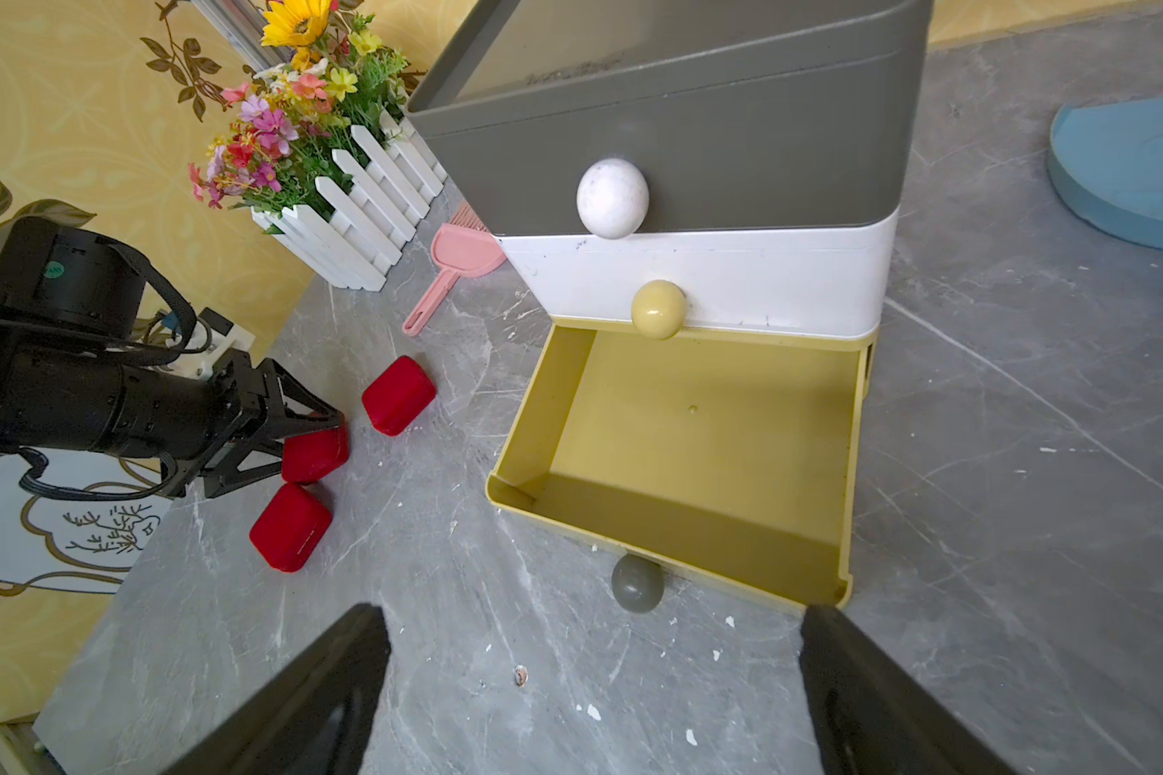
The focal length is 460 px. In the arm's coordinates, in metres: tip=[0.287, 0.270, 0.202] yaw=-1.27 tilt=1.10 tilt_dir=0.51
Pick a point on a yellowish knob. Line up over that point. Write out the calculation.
Yellowish knob: pixel (659, 305)
Where the gripper would land: (725, 676)
Error right in the picture ≈ 0.007 m, ignoring height (the point only appears left of the landing spot because of the viewpoint)
Error up in the picture ≈ 0.141 m
Picture right, in the arm's axes = (cos(yaw), sin(yaw)) = (cos(-1.27), sin(-1.27)) = (0.296, -0.955)
Picture up, in the arm's axes = (-sin(yaw), cos(yaw)) = (0.955, 0.296)
Move = error right × picture right + error up × picture up = 0.007 × (0.296, -0.955) + 0.141 × (0.955, 0.296) = (0.137, 0.035) m
Target = tip + move = (0.287, 0.270) + (0.137, 0.035) = (0.424, 0.305) m
Length of the move = √(0.137² + 0.035²) = 0.141 m
Already lined up (within 0.02 m)? 0.141 ≥ 0.02, so no
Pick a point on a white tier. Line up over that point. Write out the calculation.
White tier: pixel (801, 280)
Where the gripper would land: (725, 676)
Error right in the picture ≈ 0.071 m
Error up in the picture ≈ 0.131 m
Picture right, in the arm's axes = (cos(yaw), sin(yaw)) = (cos(-1.27), sin(-1.27)) = (0.296, -0.955)
Picture up, in the arm's axes = (-sin(yaw), cos(yaw)) = (0.955, 0.296)
Move = error right × picture right + error up × picture up = 0.071 × (0.296, -0.955) + 0.131 × (0.955, 0.296) = (0.146, -0.029) m
Target = tip + move = (0.287, 0.270) + (0.146, -0.029) = (0.433, 0.241) m
Length of the move = √(0.146² + (-0.029)²) = 0.149 m
Already lined up (within 0.02 m)? 0.149 ≥ 0.02, so no
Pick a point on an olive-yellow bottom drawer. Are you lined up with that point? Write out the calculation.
Olive-yellow bottom drawer: pixel (682, 449)
Where the gripper would land: (725, 676)
Error right in the picture ≈ -0.008 m
Error up in the picture ≈ 0.119 m
Picture right, in the arm's axes = (cos(yaw), sin(yaw)) = (cos(-1.27), sin(-1.27)) = (0.296, -0.955)
Picture up, in the arm's axes = (-sin(yaw), cos(yaw)) = (0.955, 0.296)
Move = error right × picture right + error up × picture up = -0.008 × (0.296, -0.955) + 0.119 × (0.955, 0.296) = (0.111, 0.043) m
Target = tip + move = (0.287, 0.270) + (0.111, 0.043) = (0.398, 0.313) m
Length of the move = √(0.111² + 0.043²) = 0.119 m
Lined up (within 0.02 m)? 0.119 ≥ 0.02, so no
